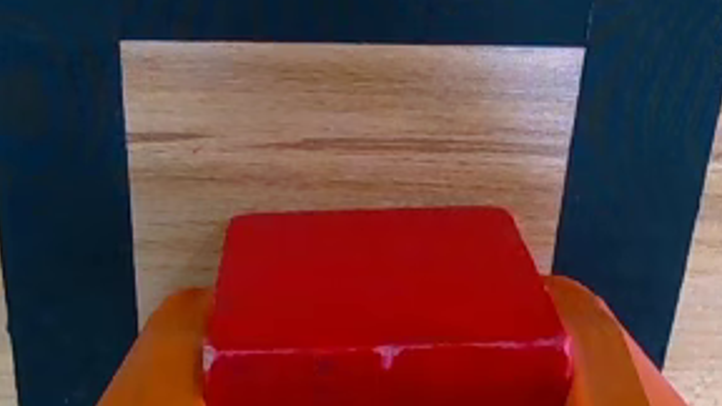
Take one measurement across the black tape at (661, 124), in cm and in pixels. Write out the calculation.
True size: about 2.0 cm
Opposite edges: (578, 109), (714, 134)
Size in pixels = sqrt((714 - 578)^2 + (134 - 109)^2) = 138 px
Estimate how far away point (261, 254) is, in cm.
12.7
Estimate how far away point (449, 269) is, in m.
0.12
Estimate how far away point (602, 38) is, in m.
0.13
